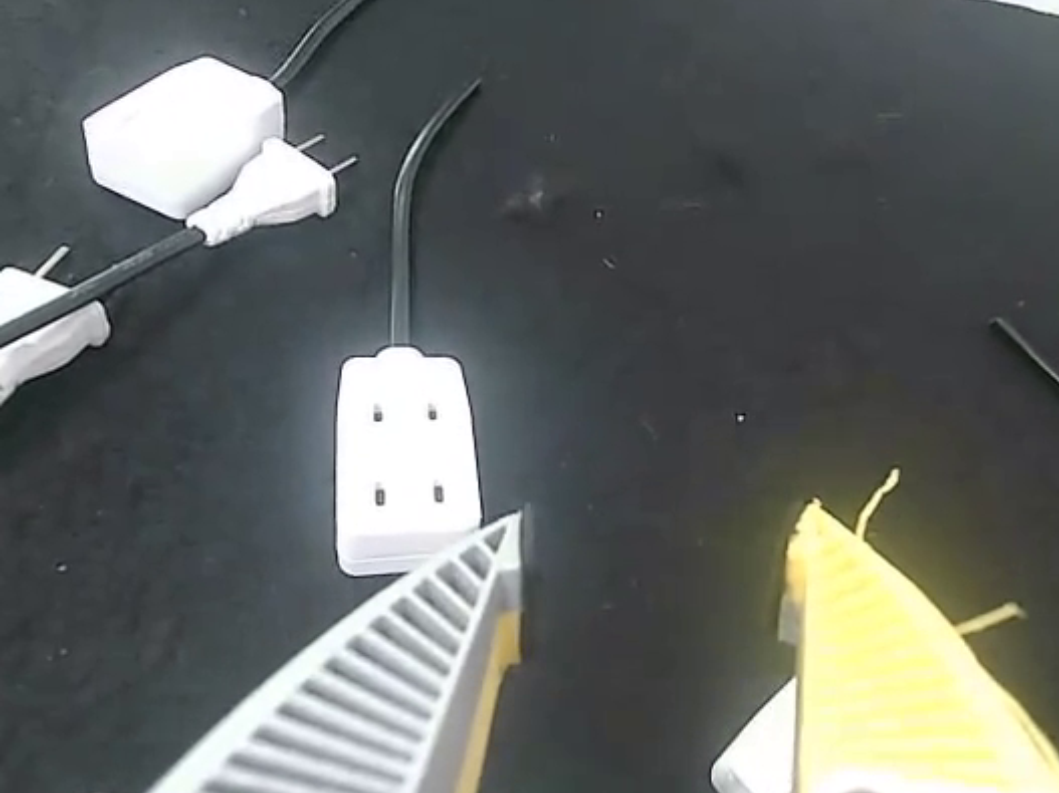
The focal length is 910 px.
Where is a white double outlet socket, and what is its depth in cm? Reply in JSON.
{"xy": [402, 458], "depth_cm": 19.7}
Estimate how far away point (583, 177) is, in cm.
30.1
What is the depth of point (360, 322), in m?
0.243
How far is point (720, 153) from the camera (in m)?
0.324
